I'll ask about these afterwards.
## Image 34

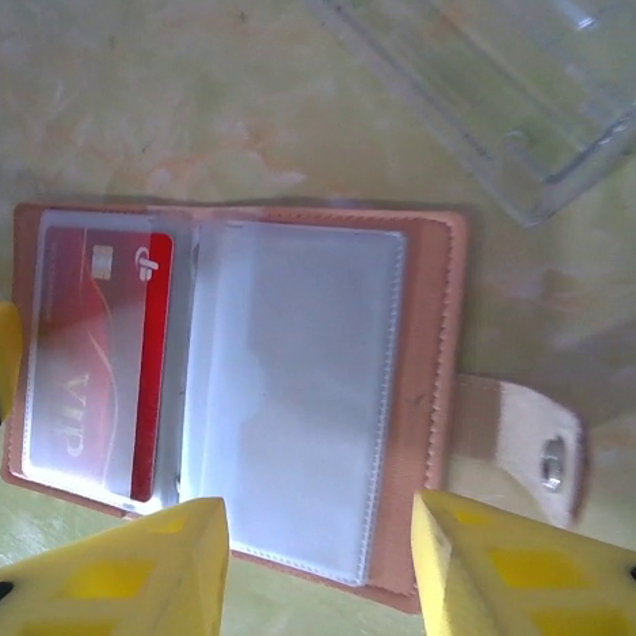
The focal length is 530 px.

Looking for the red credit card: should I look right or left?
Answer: Left.
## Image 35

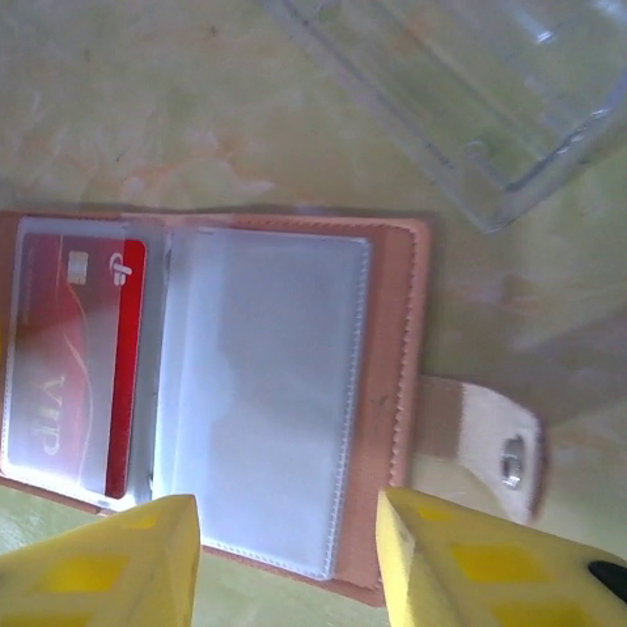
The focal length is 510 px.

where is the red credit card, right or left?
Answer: Left.
